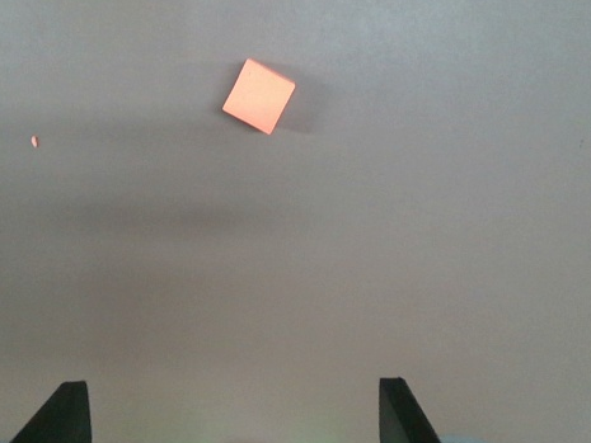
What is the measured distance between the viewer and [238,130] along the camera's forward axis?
1.939 ft

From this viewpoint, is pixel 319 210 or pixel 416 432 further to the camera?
pixel 319 210

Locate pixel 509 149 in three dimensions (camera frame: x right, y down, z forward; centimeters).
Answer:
(25.5, -8.7, 60.0)

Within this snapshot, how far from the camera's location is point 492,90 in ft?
1.899

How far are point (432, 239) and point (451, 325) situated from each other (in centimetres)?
12.7

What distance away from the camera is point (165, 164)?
603 millimetres

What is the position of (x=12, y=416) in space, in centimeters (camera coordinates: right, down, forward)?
(-42.6, 29.5, 71.8)

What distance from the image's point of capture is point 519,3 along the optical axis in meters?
0.549

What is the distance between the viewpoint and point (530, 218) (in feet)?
2.054

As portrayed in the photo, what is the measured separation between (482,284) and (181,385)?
1.428 feet

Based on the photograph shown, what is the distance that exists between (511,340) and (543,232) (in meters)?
0.155

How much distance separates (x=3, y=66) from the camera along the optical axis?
1.850ft

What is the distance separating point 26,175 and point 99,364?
0.284 metres

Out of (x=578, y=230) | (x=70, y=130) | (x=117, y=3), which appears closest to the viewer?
(x=117, y=3)

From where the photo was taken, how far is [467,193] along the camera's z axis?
616 millimetres

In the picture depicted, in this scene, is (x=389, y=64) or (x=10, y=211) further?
(x=10, y=211)

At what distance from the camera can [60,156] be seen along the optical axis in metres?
0.598

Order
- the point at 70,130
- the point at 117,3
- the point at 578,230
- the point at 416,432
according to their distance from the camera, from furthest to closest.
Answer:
1. the point at 578,230
2. the point at 70,130
3. the point at 117,3
4. the point at 416,432

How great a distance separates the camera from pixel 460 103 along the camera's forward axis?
58.3 cm

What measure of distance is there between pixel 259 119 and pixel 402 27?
0.640 ft

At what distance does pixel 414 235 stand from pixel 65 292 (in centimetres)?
47.2

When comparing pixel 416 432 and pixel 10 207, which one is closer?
pixel 416 432

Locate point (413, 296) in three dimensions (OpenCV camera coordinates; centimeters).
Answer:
(15.4, 9.8, 65.8)
